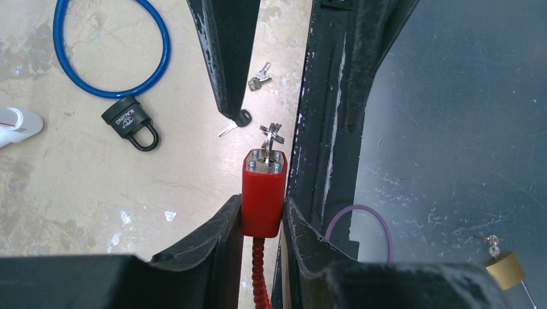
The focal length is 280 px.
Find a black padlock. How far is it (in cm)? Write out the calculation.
Pixel: (126, 116)
Edge pixels: (114, 103), (153, 148)
Span in the image = √((153 − 114)² + (148 − 103)²) = 60 px
True span ≈ 8.8 cm
Depth = focal length × true span ÷ span in the image = 280 × 8.8 ÷ 60 = 41.1 cm
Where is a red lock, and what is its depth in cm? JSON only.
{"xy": [264, 170], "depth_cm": 11.3}
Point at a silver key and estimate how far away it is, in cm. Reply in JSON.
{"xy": [222, 133], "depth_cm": 45.8}
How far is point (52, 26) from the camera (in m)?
0.454
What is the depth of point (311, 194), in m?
0.456
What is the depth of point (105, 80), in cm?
45.2
